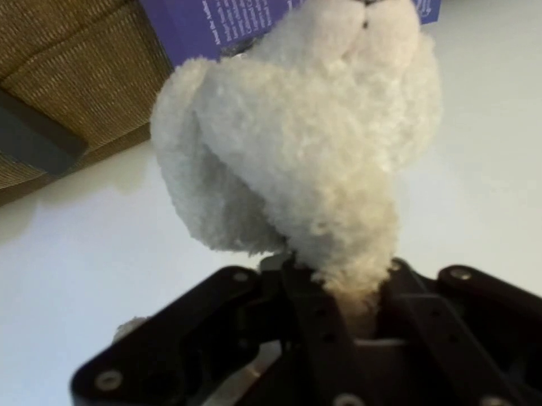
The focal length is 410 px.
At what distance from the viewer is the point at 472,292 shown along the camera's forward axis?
0.117m

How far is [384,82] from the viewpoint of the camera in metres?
0.114

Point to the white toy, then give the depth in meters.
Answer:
(323,124), 0.108 meters

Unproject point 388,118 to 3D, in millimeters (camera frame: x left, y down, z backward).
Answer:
(-32, -23, -117)

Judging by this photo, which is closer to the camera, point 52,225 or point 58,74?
point 58,74

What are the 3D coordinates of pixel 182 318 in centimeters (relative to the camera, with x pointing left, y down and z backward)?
(2.2, 2.8, -10.0)

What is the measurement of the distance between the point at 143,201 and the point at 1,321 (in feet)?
0.697

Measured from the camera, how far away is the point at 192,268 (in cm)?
43.6

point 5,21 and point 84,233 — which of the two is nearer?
point 5,21

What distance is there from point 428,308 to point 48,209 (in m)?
0.493

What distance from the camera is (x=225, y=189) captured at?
0.127 meters

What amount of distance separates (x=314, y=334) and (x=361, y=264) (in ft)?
0.113

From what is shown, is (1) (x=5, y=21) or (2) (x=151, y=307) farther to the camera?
(2) (x=151, y=307)

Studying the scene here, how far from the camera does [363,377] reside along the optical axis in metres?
0.075

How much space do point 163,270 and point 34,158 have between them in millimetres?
172

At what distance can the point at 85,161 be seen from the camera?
18.77 inches

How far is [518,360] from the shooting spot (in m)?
0.109

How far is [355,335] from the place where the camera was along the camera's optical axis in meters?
0.123
